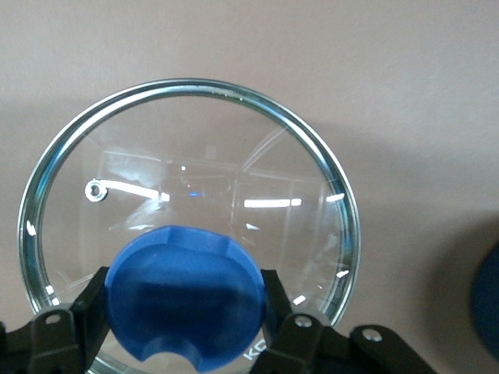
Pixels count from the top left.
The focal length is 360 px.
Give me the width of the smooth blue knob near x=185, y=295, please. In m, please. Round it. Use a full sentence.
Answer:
Width-wise, the smooth blue knob near x=185, y=295 comes in at 0.06 meters.
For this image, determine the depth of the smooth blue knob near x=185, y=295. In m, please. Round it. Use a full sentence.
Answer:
In camera coordinates, the smooth blue knob near x=185, y=295 has a depth of 0.14 meters.
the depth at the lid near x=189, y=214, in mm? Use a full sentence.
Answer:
From the lens, the lid near x=189, y=214 is about 317 millimeters away.
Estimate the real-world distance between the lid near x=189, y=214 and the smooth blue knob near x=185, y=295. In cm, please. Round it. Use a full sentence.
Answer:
Measured point to point, the lid near x=189, y=214 and the smooth blue knob near x=185, y=295 are 18 centimeters apart.
